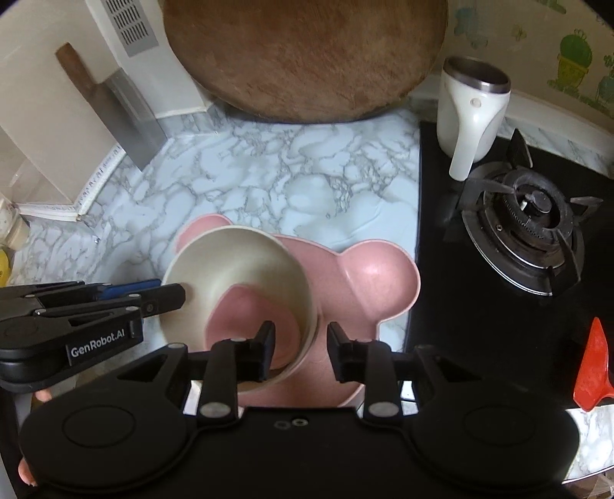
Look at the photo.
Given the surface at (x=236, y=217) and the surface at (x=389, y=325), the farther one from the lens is the surface at (x=236, y=217).
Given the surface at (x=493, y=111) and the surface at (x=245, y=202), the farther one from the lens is the surface at (x=245, y=202).
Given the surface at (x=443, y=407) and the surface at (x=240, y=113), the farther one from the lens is the surface at (x=240, y=113).
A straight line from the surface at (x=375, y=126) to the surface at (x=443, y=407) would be 0.45 m long.
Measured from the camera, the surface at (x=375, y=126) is 0.42 m away.
